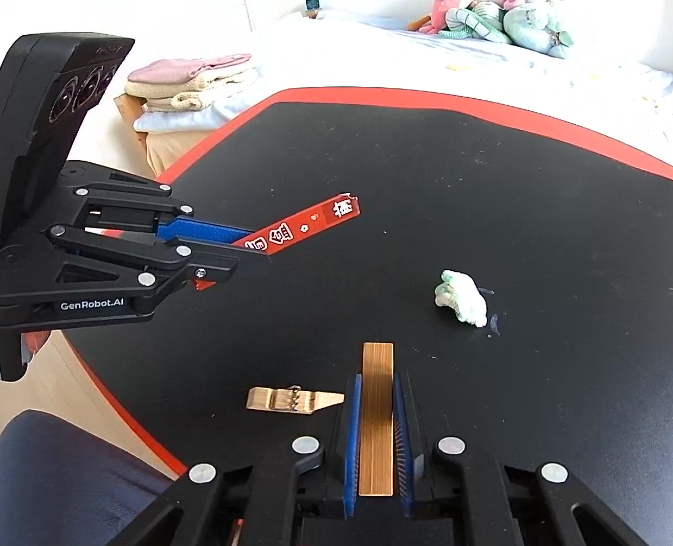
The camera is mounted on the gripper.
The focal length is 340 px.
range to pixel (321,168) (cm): 32.3
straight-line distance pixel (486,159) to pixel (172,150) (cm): 87.2
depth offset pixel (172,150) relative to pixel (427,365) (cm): 67.4
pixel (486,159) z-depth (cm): 29.3
